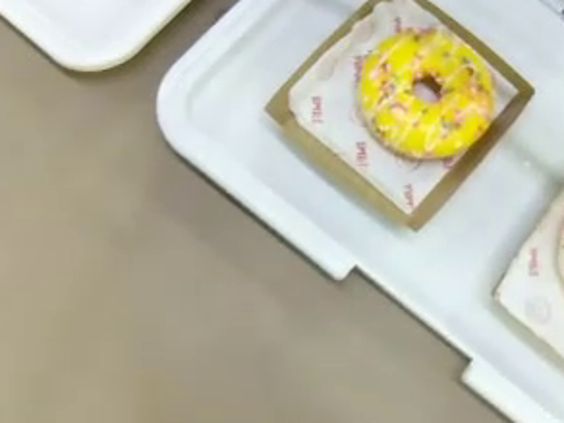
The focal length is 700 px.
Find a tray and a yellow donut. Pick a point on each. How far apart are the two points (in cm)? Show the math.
Tray: at (443, 271), depth ≈ 46.8 cm
Yellow donut: at (439, 124), depth ≈ 44.8 cm
Difference in the image plane ≈ 9.6 cm
Depth difference = 46.8 - 44.8 = 2.0 cm
Total distance = √(difference in the image plane² + depth difference²) = √(9.6² + 2.0²) = 9.8 cm
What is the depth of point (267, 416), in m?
0.442
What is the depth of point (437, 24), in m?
0.471
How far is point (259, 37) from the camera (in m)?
0.466
